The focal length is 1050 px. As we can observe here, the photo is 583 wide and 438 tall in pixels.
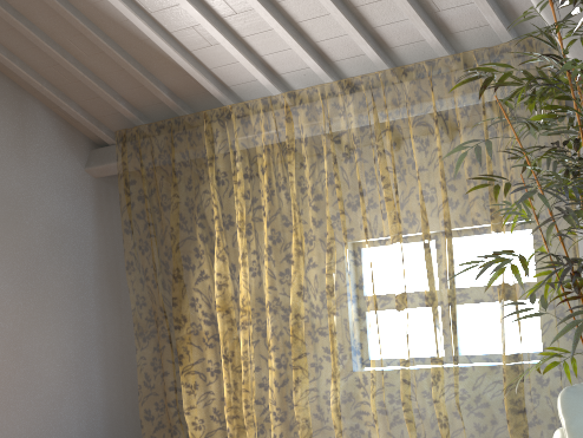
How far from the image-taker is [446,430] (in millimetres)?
19661

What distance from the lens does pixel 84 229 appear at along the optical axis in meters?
8.18

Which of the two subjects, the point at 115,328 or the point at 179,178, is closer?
the point at 115,328

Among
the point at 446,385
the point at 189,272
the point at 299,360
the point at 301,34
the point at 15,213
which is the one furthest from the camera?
the point at 299,360

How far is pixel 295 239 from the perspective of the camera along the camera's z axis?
78.7ft

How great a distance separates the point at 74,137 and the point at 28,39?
1109 millimetres

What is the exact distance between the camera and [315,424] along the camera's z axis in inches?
621

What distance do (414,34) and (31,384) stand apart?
3.70 meters

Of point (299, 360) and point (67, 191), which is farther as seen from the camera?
point (299, 360)

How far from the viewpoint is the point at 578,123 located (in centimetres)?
439

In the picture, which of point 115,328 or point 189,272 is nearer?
point 115,328

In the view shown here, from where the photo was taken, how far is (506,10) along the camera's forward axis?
5936 mm

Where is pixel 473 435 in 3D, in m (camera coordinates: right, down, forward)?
(2.44, 2.89, 13.81)

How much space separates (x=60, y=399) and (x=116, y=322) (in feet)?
2.61

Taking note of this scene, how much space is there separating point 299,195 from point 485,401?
181 inches

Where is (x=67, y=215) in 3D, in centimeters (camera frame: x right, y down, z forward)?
(-168, -3, 806)

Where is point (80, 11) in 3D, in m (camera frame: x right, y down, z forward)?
(-1.35, -1.33, 6.85)

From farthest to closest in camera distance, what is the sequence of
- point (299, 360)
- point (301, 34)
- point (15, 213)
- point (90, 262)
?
point (299, 360), point (90, 262), point (15, 213), point (301, 34)

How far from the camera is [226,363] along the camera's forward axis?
83.1 feet

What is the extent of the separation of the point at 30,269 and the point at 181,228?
1030 cm

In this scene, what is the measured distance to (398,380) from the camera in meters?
14.9

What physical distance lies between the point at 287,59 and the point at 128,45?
1095 millimetres

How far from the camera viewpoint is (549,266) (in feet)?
14.2
